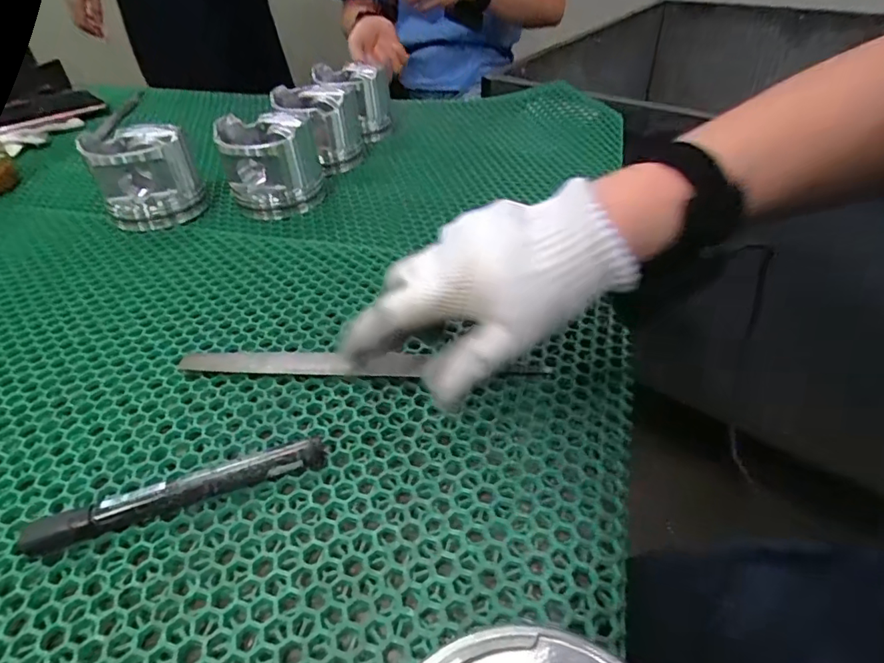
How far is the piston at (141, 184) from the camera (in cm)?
52.2
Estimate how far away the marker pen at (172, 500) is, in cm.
27.0
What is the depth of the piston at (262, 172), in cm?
53.5
